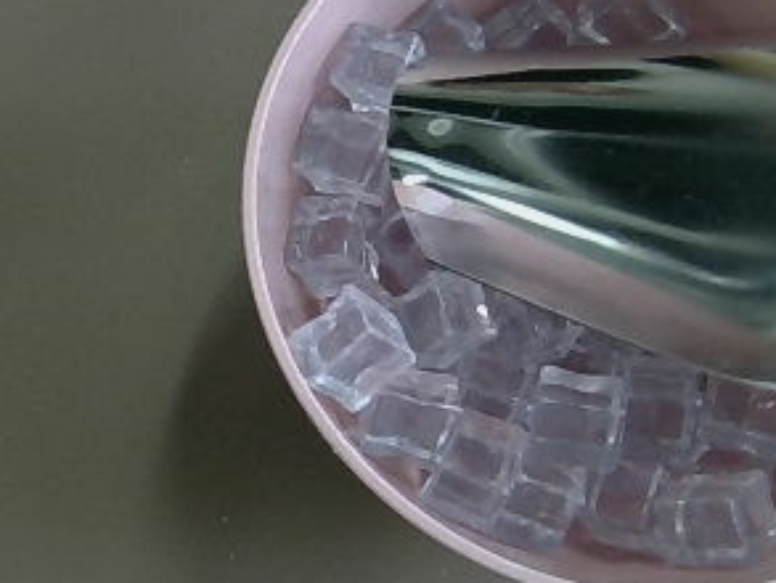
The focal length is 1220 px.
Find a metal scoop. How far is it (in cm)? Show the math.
Pixel: (766, 215)
Endpoints: (765, 51), (765, 380)
Apparent size = 380 - 51 = 329 px
Actual size ≈ 8.1 cm
Depth = focal length × actual size / apparent size = 1220 × 8.1 / 329 = 30.0 cm
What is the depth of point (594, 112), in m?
0.309
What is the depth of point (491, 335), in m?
0.335
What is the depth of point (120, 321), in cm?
39.3
